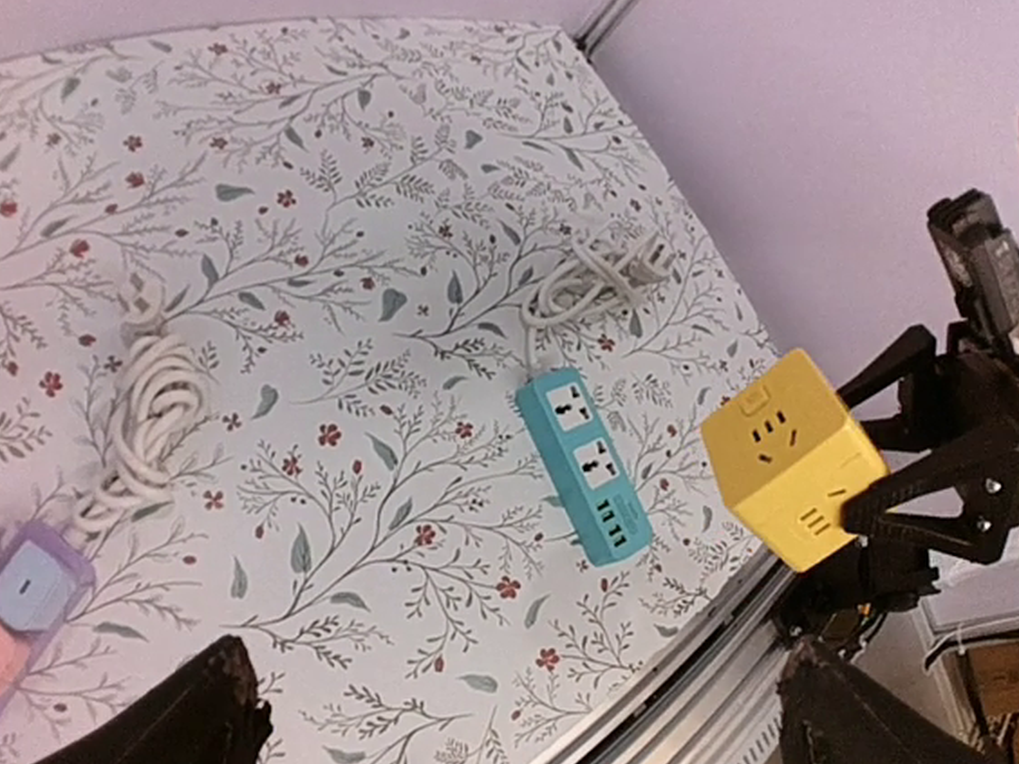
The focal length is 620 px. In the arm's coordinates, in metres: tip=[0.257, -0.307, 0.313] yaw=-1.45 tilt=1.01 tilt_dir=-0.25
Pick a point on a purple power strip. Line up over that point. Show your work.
Purple power strip: at (13, 614)
Going straight down, the gripper lands at: (270, 651)
Gap right in the image ~ -0.145 m
Gap up in the image ~ -0.006 m (measured parallel to the ground, though from here the point appears above the landing spot)
Image right, in the arm's axes = (cos(yaw), sin(yaw)) = (cos(-1.45), sin(-1.45)) = (0.121, -0.993)
Image up, in the arm's axes = (-sin(yaw), cos(yaw)) = (0.993, 0.121)
Move = gap right * image right + gap up * image up = -0.145 * (0.121, -0.993) + (-0.006) * (0.993, 0.121) = (-0.024, 0.143) m
New position = tip + move = (0.257, -0.307) + (-0.024, 0.143) = (0.233, -0.164) m
Distance to move = sqrt((-0.024)**2 + 0.143**2) = 0.145 m
Lined up already (within 0.02 m)? 0.145 >= 0.02, so no
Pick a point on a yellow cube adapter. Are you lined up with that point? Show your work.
Yellow cube adapter: at (788, 448)
Going straight down, the gripper lands at: (270, 651)
Gap right in the image ~ 0.138 m
Gap up in the image ~ 0.076 m
Image right, in the arm's axes = (cos(yaw), sin(yaw)) = (cos(-1.45), sin(-1.45)) = (0.121, -0.993)
Image up, in the arm's axes = (-sin(yaw), cos(yaw)) = (0.993, 0.121)
Move = gap right * image right + gap up * image up = 0.138 * (0.121, -0.993) + 0.076 * (0.993, 0.121) = (0.092, -0.128) m
New position = tip + move = (0.257, -0.307) + (0.092, -0.128) = (0.349, -0.435) m
Distance to move = sqrt(0.092**2 + (-0.128)**2) = 0.158 m
Lined up (within 0.02 m)? 0.158 >= 0.02, so no
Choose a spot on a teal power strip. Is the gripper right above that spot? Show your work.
Teal power strip: at (568, 430)
Going straight down, the gripper lands at: (270, 651)
Gap right in the image ~ 0.201 m
Gap up in the image ~ 0.178 m
Image right, in the arm's axes = (cos(yaw), sin(yaw)) = (cos(-1.45), sin(-1.45)) = (0.121, -0.993)
Image up, in the arm's axes = (-sin(yaw), cos(yaw)) = (0.993, 0.121)
Move = gap right * image right + gap up * image up = 0.201 * (0.121, -0.993) + 0.178 * (0.993, 0.121) = (0.201, -0.178) m
New position = tip + move = (0.257, -0.307) + (0.201, -0.178) = (0.458, -0.485) m
Distance to move = sqrt(0.201**2 + (-0.178)**2) = 0.268 m
Lined up (within 0.02 m)? 0.268 >= 0.02, so no
